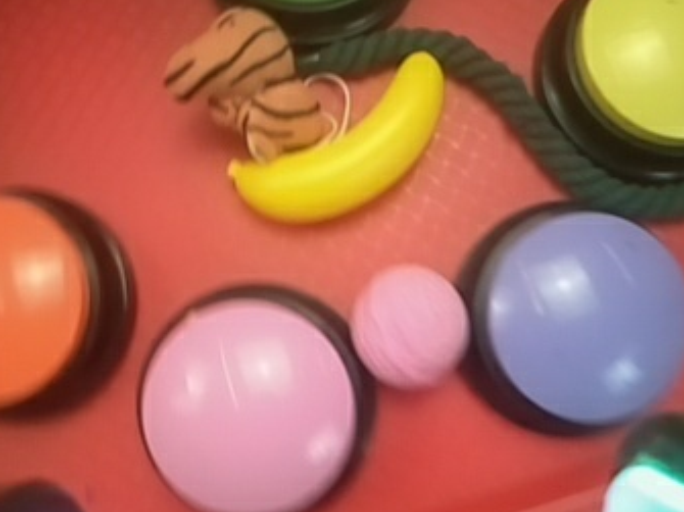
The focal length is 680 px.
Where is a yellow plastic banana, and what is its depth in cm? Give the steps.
Pixel: (321, 182)
Edges: (255, 209), (444, 95)
Size in the image = √((444 − 255)² + (209 − 95)²) = 221 px
Physical size ≈ 8.3 cm
Depth = focal length × physical size / size in the image = 680 × 8.3 / 221 = 25.5 cm
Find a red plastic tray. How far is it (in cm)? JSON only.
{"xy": [3, 37], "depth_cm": 27.0}
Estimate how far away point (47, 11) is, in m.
0.272
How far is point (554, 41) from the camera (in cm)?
25.3
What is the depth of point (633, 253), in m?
0.227
